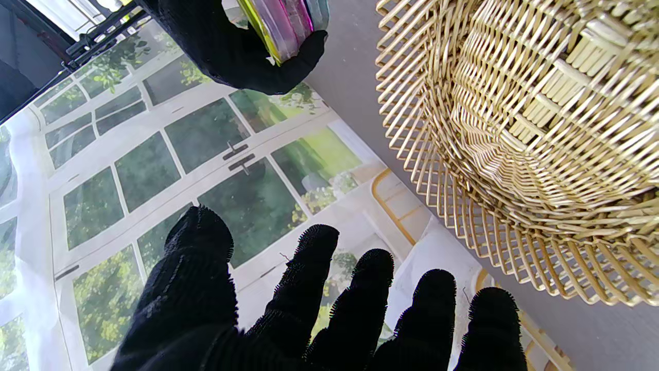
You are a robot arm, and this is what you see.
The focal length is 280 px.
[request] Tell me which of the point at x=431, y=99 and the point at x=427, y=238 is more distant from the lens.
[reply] The point at x=427, y=238
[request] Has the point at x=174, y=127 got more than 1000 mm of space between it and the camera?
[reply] No
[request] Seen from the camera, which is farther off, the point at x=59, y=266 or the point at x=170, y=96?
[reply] The point at x=170, y=96
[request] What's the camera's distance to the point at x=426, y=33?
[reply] About 214 mm
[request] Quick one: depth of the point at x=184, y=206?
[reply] About 697 mm
